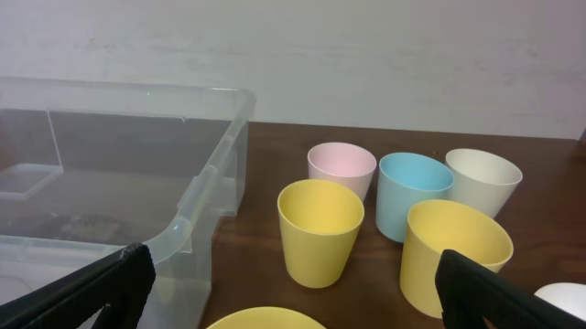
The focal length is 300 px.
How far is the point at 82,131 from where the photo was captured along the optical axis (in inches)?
15.15

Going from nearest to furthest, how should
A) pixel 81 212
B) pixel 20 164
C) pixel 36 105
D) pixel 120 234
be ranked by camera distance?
pixel 120 234, pixel 81 212, pixel 36 105, pixel 20 164

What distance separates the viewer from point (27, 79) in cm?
36.1

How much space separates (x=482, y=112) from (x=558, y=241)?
296 millimetres

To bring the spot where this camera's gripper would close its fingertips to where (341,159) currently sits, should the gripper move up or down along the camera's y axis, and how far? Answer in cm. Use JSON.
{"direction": "up", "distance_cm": 3.9}

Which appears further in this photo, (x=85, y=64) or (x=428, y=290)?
(x=85, y=64)

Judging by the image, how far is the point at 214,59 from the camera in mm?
534

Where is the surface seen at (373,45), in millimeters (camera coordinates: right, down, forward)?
(142, -203, 507)

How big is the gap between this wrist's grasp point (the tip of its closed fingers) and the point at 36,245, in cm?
14.0

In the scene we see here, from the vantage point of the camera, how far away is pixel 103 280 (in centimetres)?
7.5

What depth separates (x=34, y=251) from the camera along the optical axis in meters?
0.150

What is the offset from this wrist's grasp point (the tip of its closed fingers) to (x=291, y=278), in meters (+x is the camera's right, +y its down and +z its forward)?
(0.001, 0.077, 0.194)

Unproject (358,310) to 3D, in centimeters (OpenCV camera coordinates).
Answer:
(6.0, 13.0, 26.1)

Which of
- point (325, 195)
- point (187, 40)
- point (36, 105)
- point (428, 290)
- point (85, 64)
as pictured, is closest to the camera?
point (428, 290)

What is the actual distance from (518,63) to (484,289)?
600mm

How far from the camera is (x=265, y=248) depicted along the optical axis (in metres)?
0.321

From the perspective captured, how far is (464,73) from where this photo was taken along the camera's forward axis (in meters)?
0.527

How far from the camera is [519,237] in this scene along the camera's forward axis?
34.6 centimetres

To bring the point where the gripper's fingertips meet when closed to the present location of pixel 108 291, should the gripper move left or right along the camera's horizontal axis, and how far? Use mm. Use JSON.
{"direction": "left", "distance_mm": 47}

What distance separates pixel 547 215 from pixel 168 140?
0.497 metres

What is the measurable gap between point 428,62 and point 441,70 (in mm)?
31

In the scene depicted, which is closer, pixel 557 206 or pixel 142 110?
pixel 142 110

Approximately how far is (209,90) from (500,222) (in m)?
0.390

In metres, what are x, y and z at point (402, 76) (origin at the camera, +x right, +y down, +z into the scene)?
(0.203, -0.158, 0.538)

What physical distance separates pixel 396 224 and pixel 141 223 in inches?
11.12

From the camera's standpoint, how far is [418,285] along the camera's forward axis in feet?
0.817
